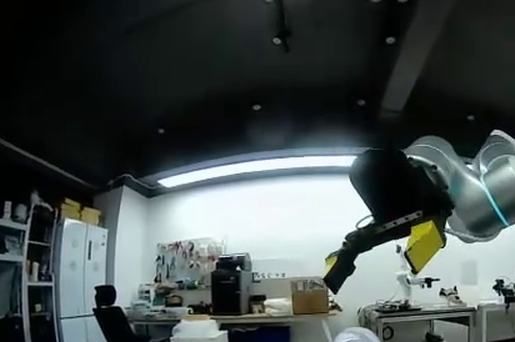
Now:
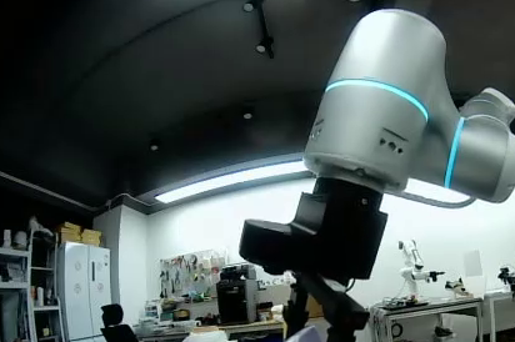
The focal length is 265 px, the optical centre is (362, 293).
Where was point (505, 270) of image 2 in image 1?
[500, 281]
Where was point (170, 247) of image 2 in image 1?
[168, 232]
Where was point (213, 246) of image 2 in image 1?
[211, 234]
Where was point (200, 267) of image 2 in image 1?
[196, 255]
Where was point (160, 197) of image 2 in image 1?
[163, 181]
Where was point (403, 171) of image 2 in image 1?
moved
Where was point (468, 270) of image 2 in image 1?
[463, 278]
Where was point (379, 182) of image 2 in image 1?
moved
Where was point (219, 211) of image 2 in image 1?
[220, 200]
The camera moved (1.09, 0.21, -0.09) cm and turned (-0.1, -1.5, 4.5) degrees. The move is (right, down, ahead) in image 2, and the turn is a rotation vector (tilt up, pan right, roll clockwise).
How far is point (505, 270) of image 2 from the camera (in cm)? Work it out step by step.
Same point in image 1: (500, 281)
Lens distortion: too large to triangulate
Depth by eye ≈ 278.5 cm
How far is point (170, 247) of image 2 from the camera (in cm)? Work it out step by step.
Same point in image 1: (168, 232)
Lens distortion: too large to triangulate
Depth by eye ≈ 295.0 cm
